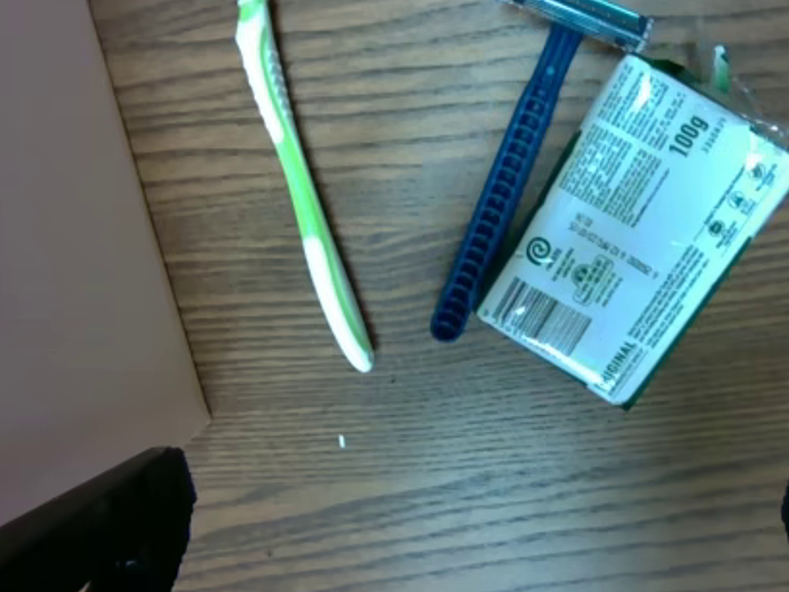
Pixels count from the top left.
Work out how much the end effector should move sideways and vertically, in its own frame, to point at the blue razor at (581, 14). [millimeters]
right: 28, then up: 60
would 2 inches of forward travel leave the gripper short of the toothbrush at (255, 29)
Yes
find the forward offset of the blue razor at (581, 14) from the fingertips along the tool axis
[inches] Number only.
4.4
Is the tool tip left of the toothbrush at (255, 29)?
No
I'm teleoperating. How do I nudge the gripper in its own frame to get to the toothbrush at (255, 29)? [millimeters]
left: 68, then up: 55, then forward: 128
